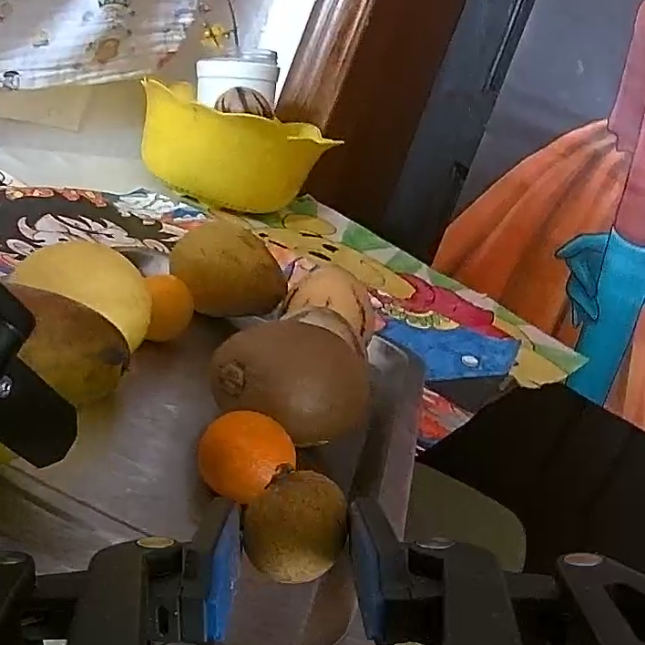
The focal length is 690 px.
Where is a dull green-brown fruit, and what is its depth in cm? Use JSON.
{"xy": [294, 527], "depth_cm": 13.4}
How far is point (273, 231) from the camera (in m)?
0.660
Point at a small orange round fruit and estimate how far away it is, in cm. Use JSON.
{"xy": [243, 449], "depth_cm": 21.6}
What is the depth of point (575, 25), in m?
0.788
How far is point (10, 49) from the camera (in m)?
0.539
